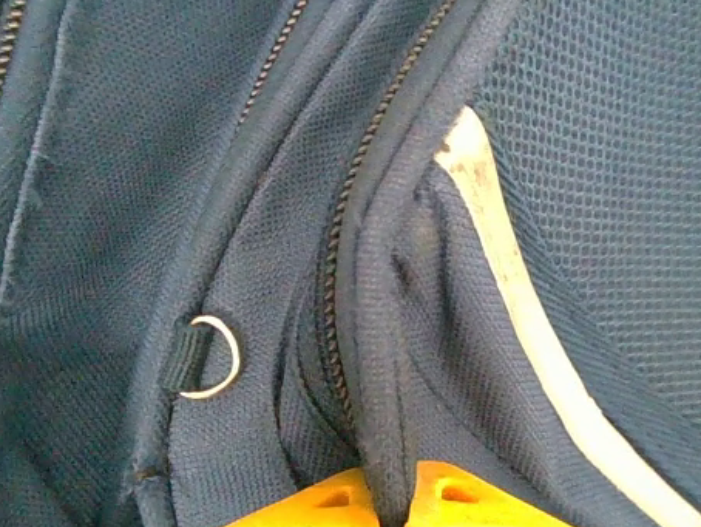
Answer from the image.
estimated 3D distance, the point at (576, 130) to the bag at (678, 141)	0.023 m
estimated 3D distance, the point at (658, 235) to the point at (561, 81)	0.034 m
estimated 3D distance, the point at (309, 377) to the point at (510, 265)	0.037 m
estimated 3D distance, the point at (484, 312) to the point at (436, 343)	0.010 m
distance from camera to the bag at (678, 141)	0.105 m
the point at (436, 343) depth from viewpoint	0.099 m
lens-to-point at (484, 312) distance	0.096 m
